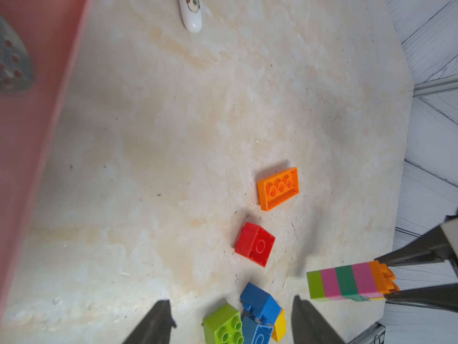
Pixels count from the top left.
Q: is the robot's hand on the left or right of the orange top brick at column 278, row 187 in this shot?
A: Left.
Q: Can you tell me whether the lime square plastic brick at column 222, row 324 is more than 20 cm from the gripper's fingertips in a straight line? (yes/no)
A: No.
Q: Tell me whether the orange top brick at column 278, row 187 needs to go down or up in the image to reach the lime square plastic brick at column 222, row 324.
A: Down.
